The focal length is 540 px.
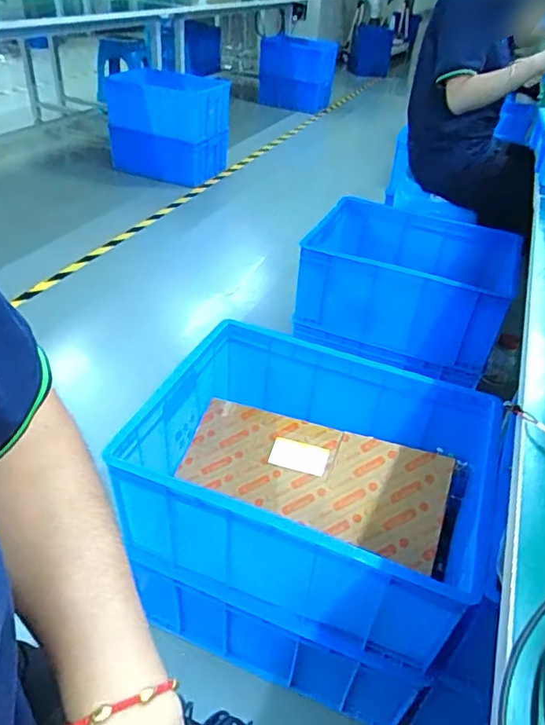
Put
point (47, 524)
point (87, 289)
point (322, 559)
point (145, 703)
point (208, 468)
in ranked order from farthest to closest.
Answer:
point (87, 289)
point (208, 468)
point (322, 559)
point (47, 524)
point (145, 703)

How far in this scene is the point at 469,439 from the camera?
3.081ft

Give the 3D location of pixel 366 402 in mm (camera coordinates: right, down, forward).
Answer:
(176, 75, 999)

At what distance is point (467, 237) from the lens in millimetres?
1535

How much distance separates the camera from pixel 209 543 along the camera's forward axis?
0.812 metres

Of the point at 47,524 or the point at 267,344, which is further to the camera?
the point at 267,344

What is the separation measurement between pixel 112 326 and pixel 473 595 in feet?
6.291

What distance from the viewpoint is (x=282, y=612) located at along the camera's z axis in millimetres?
816

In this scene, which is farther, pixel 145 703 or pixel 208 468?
pixel 208 468

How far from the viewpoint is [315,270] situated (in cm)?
137.0

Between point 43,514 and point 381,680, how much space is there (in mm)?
685

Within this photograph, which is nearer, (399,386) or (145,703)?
(145,703)

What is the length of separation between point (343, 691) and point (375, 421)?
457 millimetres

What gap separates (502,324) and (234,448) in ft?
2.465

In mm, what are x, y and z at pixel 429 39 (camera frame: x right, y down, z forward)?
(583, -1204, 2005)

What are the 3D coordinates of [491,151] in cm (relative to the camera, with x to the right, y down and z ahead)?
(72.3, -69.4, 176.6)

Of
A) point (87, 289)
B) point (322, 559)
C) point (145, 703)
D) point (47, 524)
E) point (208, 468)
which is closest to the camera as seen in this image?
point (145, 703)

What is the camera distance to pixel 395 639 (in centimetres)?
74.7

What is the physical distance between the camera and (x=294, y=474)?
3.071 feet

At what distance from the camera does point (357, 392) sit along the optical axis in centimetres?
100.0

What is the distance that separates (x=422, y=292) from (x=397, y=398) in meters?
0.448

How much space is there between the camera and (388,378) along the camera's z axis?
3.177 ft

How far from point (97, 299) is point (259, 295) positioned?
0.684 meters
